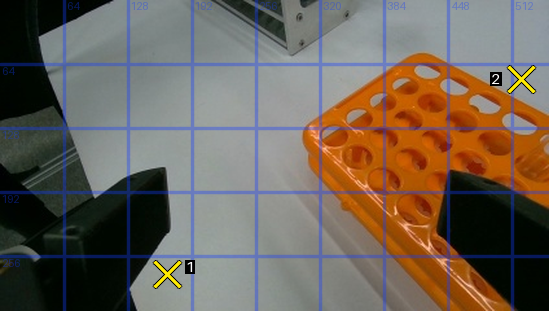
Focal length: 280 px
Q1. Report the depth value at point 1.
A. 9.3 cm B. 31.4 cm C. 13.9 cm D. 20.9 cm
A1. D

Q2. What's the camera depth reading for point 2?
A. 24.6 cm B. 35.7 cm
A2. A

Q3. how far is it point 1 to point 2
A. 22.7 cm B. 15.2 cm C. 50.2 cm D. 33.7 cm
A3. D

